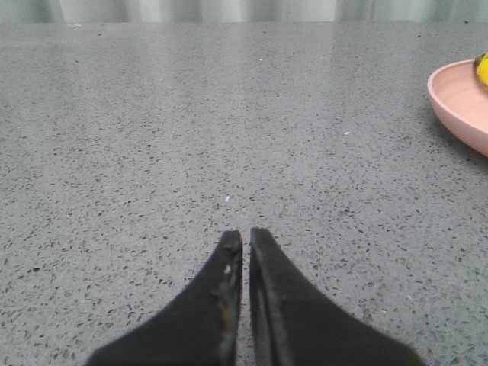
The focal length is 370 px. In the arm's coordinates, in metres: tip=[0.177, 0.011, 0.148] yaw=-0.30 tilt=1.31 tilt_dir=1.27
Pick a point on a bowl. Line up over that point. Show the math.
Bowl: pixel (458, 95)
Going straight down, the gripper lands at: (241, 357)
Gap right in the image ~ 0.184 m
Gap up in the image ~ 0.221 m
Image right, in the arm's axes = (cos(yaw), sin(yaw)) = (cos(-0.30), sin(-0.30)) = (0.955, -0.296)
Image up, in the arm's axes = (-sin(yaw), cos(yaw)) = (0.296, 0.955)
Move = gap right * image right + gap up * image up = 0.184 * (0.955, -0.296) + 0.221 * (0.296, 0.955) = (0.241, 0.157) m
Target = tip + move = (0.177, 0.011) + (0.241, 0.157) = (0.418, 0.168) m
Length of the move = sqrt(0.241**2 + 0.157**2) = 0.288 m
Lined up before the move (within 0.02 m)? 0.288 >= 0.02, so no
